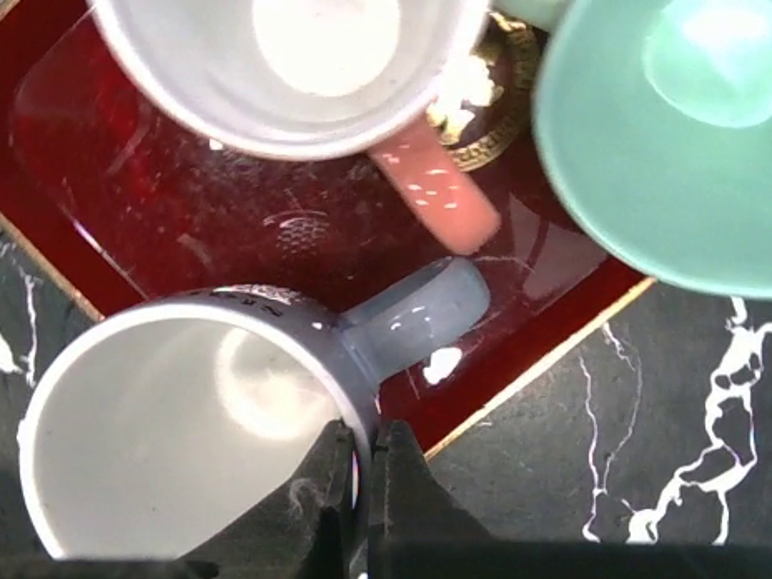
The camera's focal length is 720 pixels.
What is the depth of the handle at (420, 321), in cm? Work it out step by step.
True size ≈ 1.7 cm
Edges: (398, 283), (435, 348)
Size in the image = √((435 - 398)² + (348 - 283)²) = 75 px
Distance from the camera = focal length × true size / size in the image = 720 × 1.7 / 75 = 16.3 cm
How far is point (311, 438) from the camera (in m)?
0.172
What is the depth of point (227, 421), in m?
0.174
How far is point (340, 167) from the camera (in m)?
0.212
